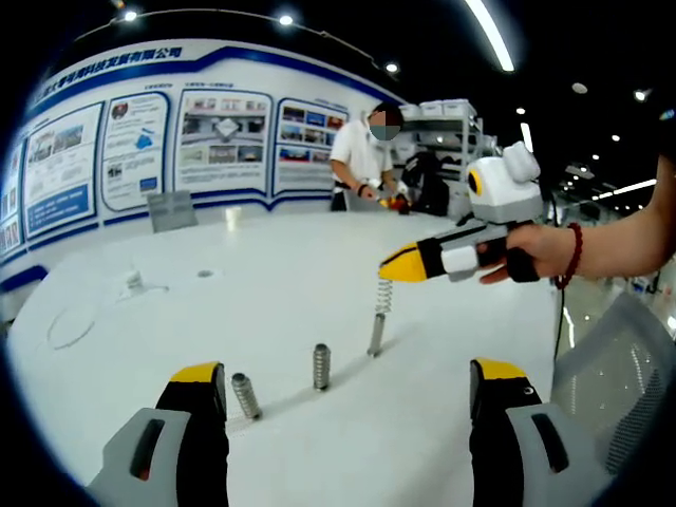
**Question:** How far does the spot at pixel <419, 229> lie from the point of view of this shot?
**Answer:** 1.06 m from the camera.

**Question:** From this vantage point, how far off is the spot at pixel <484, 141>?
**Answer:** The depth is 2.50 m.

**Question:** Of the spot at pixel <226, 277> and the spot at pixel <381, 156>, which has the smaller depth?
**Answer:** Pretty sure it's the spot at pixel <226, 277>.

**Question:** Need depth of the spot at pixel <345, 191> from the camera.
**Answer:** Approximately 1.48 m.

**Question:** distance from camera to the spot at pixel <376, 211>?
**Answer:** About 1.55 m.

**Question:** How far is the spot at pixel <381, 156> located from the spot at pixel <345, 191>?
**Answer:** About 0.40 m.

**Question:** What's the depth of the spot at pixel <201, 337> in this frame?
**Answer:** Roughly 0.25 m.

